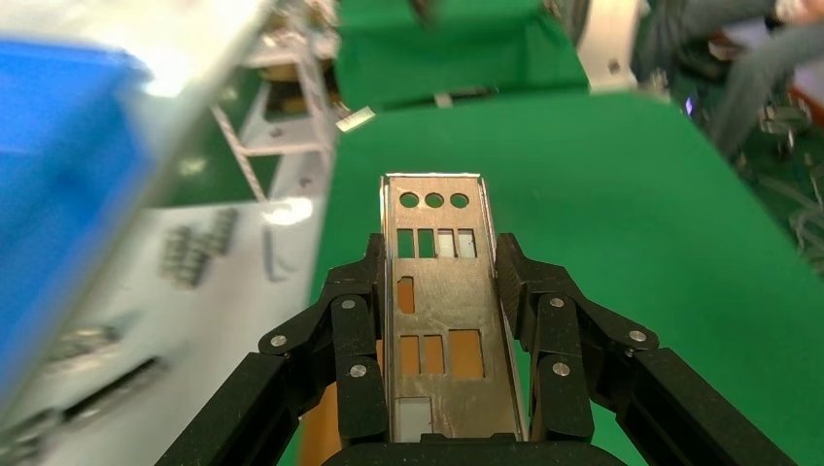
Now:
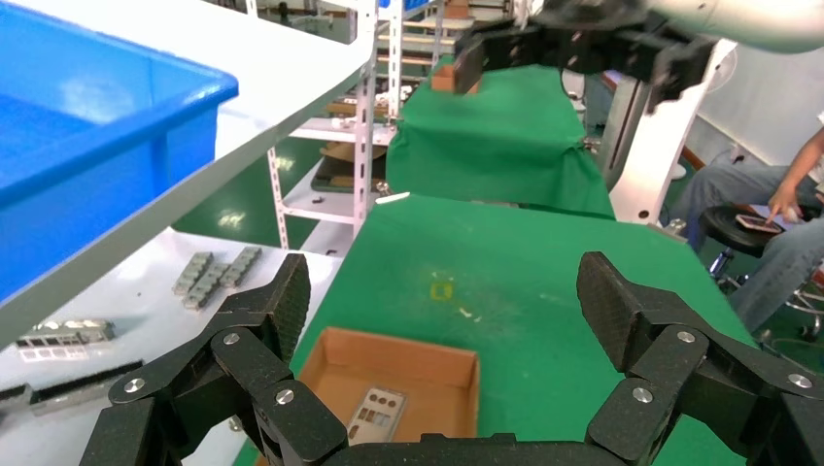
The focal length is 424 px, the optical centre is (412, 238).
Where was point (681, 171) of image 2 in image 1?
[646, 7]
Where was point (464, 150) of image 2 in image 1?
[419, 42]
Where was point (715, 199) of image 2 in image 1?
[682, 31]
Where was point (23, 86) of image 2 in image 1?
out of view
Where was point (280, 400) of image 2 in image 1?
on the gripper
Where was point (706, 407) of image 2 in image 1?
on the gripper
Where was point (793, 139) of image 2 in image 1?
out of view
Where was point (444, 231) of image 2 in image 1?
[425, 142]
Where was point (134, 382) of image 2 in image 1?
on the gripper
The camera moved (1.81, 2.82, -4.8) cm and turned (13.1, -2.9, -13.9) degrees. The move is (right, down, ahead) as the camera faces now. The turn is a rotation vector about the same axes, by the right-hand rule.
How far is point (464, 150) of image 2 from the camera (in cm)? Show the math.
Same point in image 1: (419, 42)
Lens distortion: small
Corrected for the turn = (419, 42) rotated by (-13.1, 2.9, 13.9) degrees = (472, 158)
Shift in x = 472 - 464 = 8 px, too small to triangulate
Depth by eye: about 132.3 cm
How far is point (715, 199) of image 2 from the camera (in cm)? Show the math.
Same point in image 1: (682, 31)
Lens distortion: small
Corrected for the turn = (682, 31) rotated by (-13.1, 2.9, 13.9) degrees = (724, 204)
Shift in x = 724 - 715 = 9 px, too small to triangulate
Depth by eye: about 184.0 cm
